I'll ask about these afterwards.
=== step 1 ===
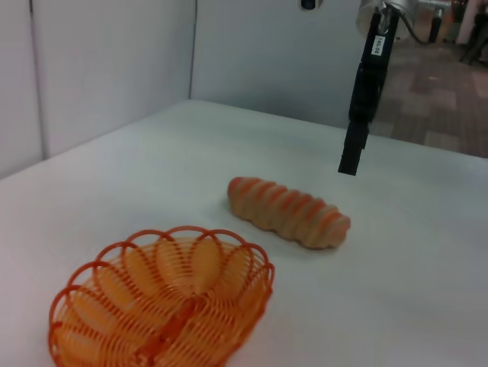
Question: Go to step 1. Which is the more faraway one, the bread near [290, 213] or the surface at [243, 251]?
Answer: the bread near [290, 213]

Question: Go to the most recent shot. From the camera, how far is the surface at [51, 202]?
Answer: approx. 49.9 cm

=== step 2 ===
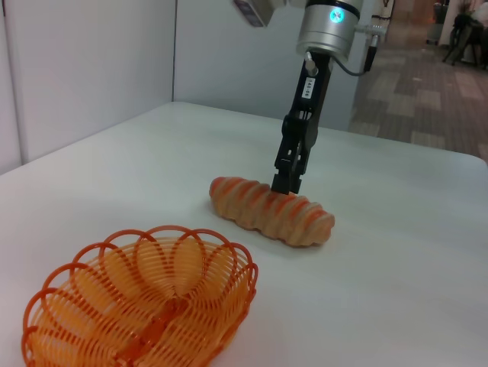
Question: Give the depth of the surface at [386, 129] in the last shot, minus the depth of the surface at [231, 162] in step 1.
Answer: 183.8 cm

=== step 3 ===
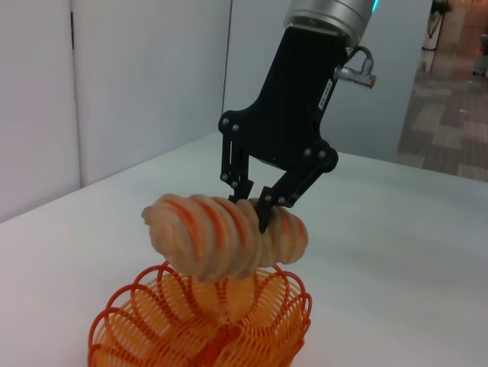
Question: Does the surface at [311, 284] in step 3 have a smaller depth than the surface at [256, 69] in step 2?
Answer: yes

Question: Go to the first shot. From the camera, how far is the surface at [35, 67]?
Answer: approx. 53.1 cm

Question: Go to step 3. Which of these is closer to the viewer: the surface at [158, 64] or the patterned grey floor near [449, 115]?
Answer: the surface at [158, 64]

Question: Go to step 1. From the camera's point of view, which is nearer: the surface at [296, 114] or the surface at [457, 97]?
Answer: the surface at [296, 114]

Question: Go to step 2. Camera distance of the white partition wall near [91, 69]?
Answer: approx. 65.3 cm

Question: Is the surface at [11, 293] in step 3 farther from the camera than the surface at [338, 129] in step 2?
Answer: no

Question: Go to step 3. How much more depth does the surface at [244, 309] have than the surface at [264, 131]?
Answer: approx. 10.2 cm

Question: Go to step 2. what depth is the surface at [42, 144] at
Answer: approx. 59.4 cm

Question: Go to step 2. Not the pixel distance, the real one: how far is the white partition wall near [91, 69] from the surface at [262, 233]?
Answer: approx. 36.0 cm

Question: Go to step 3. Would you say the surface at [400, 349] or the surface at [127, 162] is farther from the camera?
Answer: the surface at [127, 162]

